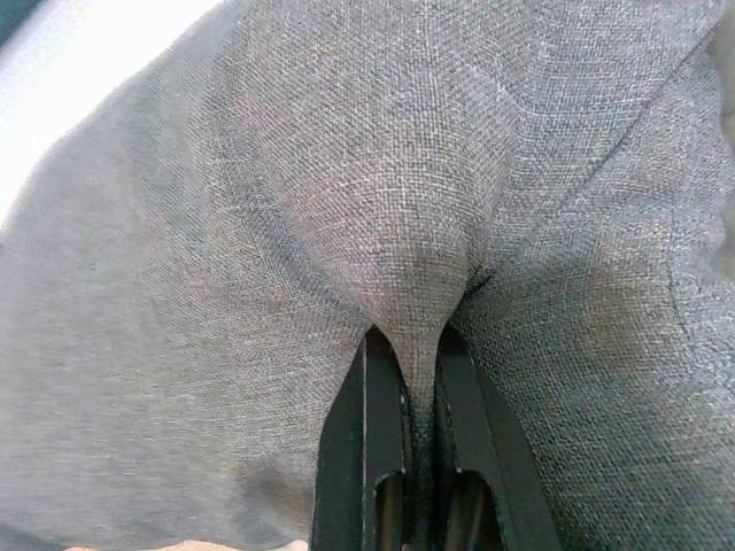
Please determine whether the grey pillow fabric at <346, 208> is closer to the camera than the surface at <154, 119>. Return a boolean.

True

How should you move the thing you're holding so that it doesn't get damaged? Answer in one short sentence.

Keep a steady grip and lift it slowly, without jerking, so the woven material doesn't tear or snag.

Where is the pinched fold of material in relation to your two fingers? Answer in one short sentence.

The pinched fold is between your two fingers.

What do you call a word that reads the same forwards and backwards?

A palindrome

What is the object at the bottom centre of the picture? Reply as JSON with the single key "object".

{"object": "black gripper jaws"}

